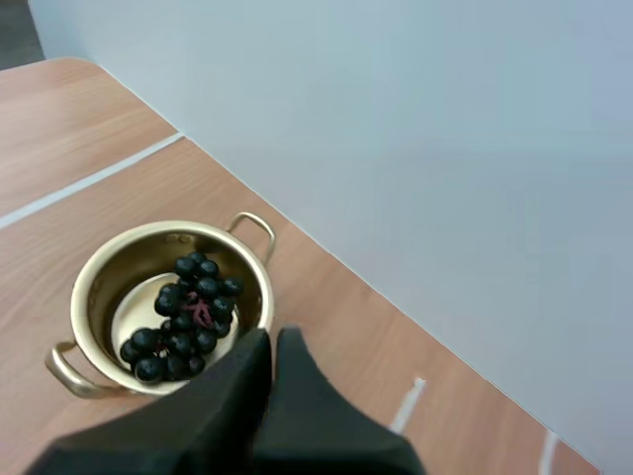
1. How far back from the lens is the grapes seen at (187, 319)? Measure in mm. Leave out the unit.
338
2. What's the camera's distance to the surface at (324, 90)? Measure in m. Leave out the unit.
0.388
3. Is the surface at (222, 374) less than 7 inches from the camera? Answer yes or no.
Yes
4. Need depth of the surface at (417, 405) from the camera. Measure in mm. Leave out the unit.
448
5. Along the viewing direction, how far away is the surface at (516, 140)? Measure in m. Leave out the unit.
0.314
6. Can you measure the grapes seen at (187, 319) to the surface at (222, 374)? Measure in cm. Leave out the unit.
27.2
